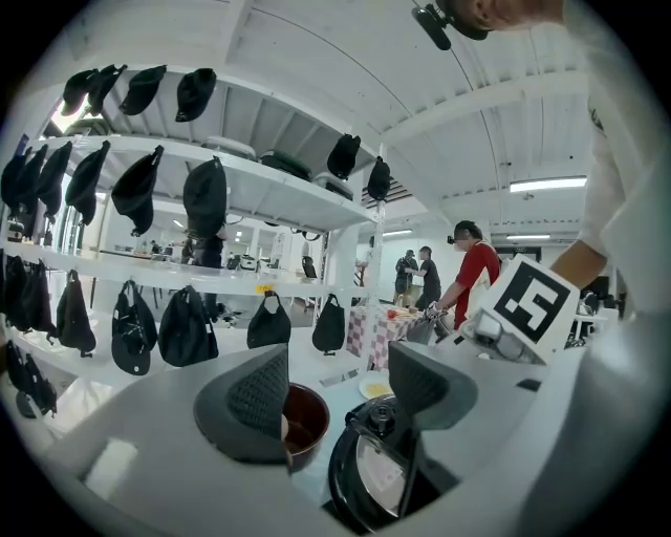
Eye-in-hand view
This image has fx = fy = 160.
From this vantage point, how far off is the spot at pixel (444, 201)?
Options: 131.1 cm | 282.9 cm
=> 282.9 cm
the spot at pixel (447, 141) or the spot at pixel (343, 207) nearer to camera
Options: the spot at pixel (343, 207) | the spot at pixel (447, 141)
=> the spot at pixel (343, 207)
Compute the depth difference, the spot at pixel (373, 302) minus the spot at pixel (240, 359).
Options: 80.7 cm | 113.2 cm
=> 80.7 cm
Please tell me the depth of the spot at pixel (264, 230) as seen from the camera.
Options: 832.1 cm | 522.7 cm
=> 522.7 cm
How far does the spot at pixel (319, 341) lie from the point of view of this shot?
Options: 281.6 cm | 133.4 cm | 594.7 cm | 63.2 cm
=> 63.2 cm
